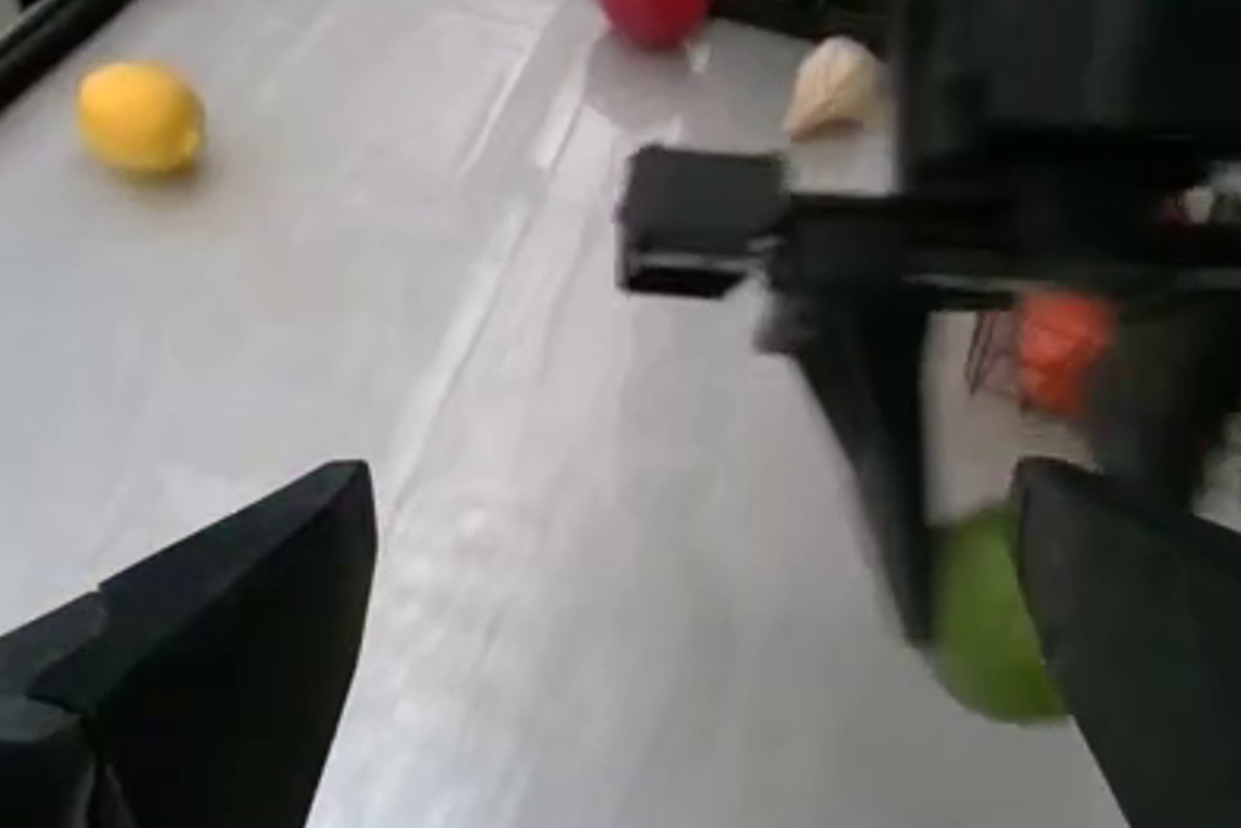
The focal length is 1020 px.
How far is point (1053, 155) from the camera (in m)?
0.20
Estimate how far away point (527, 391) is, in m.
0.45
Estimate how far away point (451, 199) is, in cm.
52.2
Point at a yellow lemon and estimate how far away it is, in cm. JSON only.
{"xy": [137, 102], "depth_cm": 48.0}
